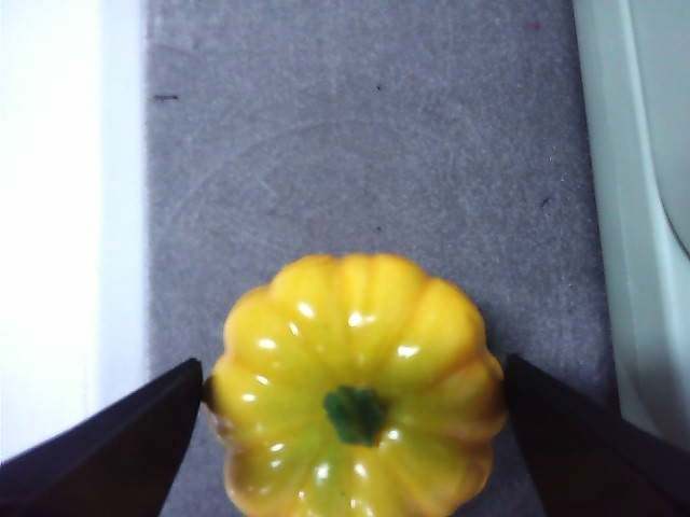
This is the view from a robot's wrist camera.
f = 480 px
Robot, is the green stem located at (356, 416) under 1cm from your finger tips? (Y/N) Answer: N
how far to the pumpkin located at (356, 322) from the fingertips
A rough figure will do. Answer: 1in
